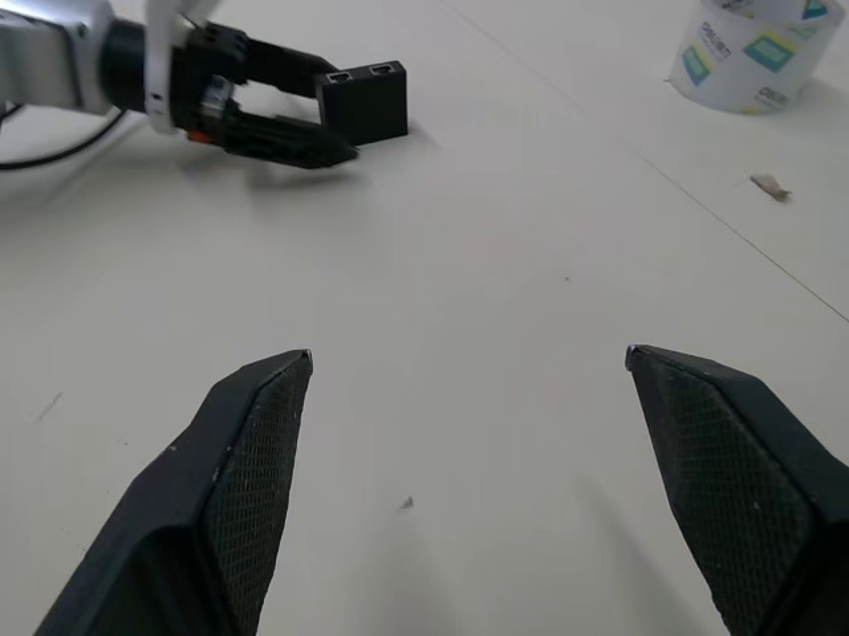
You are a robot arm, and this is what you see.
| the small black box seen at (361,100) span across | 5.1 centimetres |
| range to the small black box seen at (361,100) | 30.0 centimetres |
